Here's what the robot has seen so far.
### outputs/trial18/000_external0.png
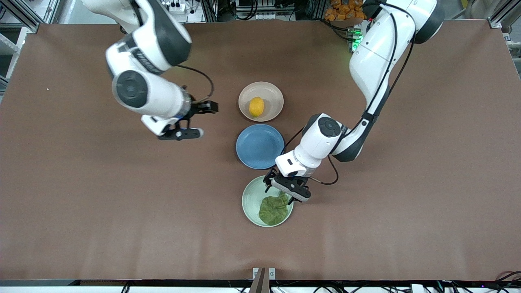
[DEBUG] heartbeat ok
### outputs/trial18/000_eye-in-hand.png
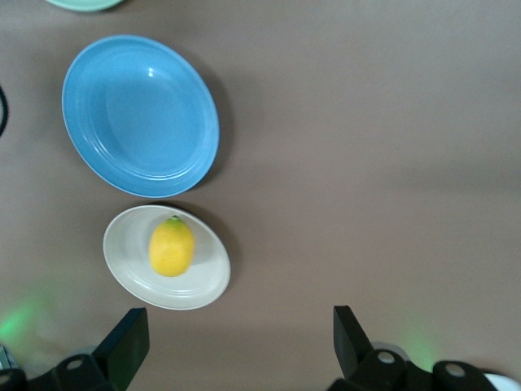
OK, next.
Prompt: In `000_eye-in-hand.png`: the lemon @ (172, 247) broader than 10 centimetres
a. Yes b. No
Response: b.

